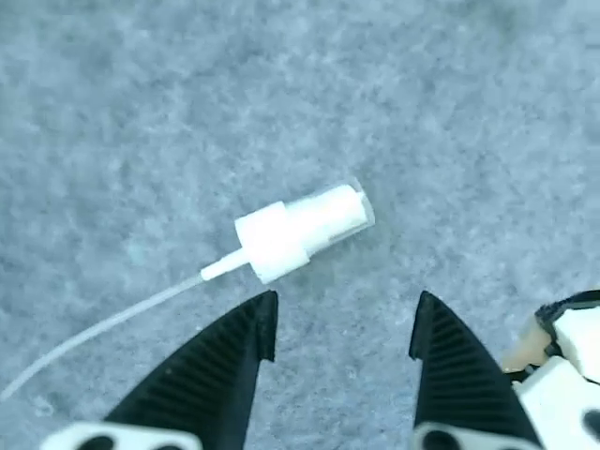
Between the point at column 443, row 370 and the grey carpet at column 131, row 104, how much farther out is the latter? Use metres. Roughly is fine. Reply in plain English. Roughly 0.03 m.
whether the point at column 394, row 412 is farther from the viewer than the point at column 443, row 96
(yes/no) yes
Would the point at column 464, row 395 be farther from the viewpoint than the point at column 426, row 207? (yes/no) no
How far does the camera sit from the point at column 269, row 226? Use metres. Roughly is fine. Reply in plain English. Roughly 0.13 m.
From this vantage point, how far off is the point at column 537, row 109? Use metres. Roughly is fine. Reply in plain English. Somewhere near 0.14 m.
